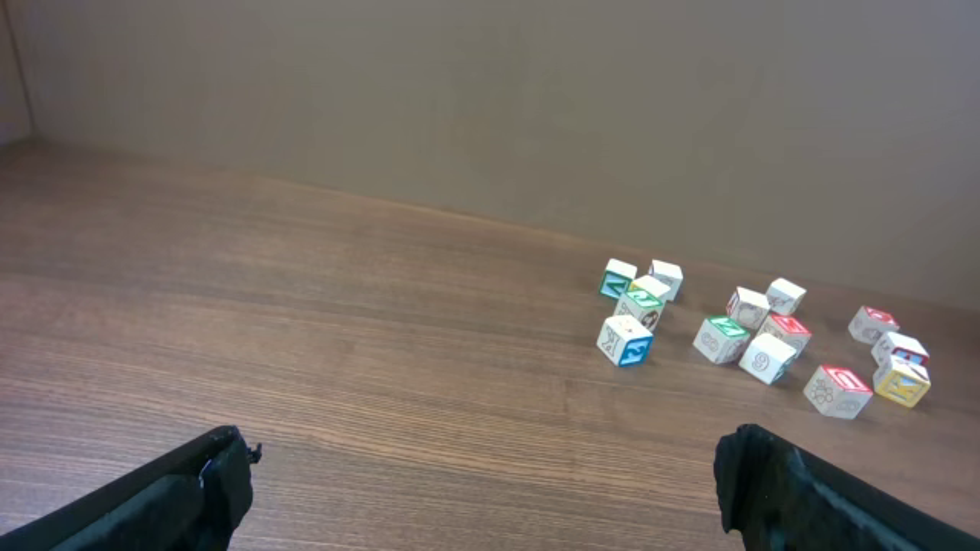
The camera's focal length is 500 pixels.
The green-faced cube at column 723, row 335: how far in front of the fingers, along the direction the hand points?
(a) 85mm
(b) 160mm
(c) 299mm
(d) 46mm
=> (c)
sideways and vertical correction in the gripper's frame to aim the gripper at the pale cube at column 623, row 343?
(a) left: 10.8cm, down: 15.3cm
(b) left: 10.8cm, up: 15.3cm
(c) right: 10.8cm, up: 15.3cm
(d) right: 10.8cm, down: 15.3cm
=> (d)
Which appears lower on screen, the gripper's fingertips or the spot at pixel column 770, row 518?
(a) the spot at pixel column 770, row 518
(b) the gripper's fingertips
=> (a)
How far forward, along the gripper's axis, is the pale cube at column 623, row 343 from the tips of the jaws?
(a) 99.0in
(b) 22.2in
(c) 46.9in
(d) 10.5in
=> (d)
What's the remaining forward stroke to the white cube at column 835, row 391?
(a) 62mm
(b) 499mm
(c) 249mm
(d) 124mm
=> (c)
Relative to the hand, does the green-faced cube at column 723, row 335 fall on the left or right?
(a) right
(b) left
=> (a)
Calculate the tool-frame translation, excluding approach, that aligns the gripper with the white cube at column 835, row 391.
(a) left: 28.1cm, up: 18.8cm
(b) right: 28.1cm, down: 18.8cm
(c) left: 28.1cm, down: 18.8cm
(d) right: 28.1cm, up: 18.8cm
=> (b)
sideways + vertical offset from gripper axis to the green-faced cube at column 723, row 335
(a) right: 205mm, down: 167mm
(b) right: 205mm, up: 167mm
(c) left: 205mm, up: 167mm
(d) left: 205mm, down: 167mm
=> (a)
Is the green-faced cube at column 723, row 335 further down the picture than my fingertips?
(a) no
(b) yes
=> (a)
